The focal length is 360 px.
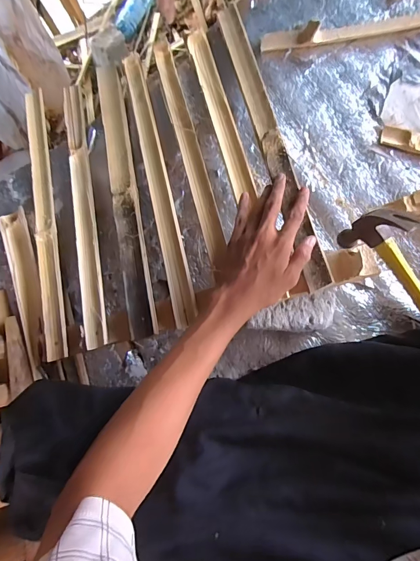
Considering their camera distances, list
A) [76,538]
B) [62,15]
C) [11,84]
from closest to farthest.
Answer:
[76,538] < [11,84] < [62,15]

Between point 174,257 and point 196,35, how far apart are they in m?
0.406

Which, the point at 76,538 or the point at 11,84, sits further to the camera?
the point at 11,84

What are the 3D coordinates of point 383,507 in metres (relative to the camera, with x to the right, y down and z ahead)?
(0.189, 0.248, 0.392)

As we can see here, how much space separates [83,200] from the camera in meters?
0.622

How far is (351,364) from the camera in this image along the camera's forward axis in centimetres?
48.0

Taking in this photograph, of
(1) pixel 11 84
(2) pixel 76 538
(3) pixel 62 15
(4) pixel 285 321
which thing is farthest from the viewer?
(3) pixel 62 15

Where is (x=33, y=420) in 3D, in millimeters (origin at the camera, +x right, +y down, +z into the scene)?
(-204, 162, 416)

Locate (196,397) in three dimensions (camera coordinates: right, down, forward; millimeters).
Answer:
(-15, 139, 426)

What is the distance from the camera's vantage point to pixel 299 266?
0.470 metres

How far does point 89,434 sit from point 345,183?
52.0cm

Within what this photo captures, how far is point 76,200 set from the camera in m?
0.625

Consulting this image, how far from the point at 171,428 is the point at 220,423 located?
64mm

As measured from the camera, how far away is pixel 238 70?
59.4 cm

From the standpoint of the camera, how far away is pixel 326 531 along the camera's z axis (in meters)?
0.380

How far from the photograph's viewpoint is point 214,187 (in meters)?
0.610

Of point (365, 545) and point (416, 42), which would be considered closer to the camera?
point (365, 545)

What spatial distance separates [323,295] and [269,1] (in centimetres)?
51.7

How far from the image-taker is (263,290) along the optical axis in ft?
1.490

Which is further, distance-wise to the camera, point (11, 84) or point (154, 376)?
point (11, 84)

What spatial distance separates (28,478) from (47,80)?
108.7 centimetres

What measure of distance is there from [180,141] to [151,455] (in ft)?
1.534

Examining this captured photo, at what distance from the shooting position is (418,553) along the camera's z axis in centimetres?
35.9
